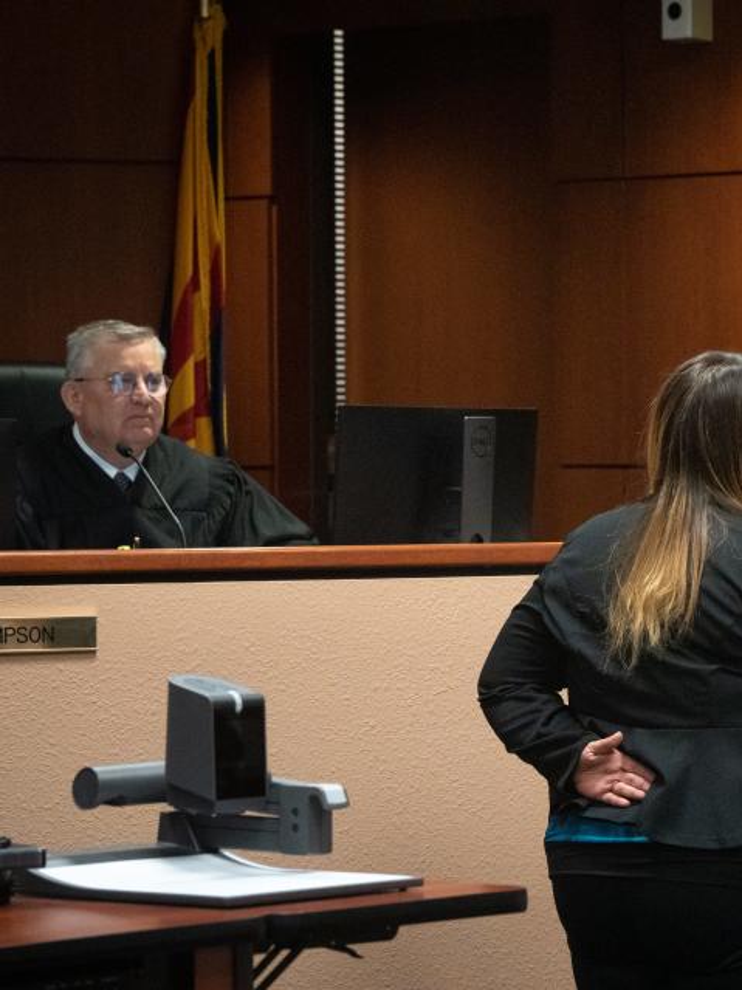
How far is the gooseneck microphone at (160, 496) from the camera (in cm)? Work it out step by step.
Edges: (118, 444), (187, 547)
Physical size across the line of sight ≈ 27.1 cm
Size in pixels = √((187 − 118)² + (547 − 444)²) = 124 px
Focal length ≈ 3650 px
Distance = focal length × physical size ÷ size in pixels = 3650 × 27.1 ÷ 124 = 797.7 cm
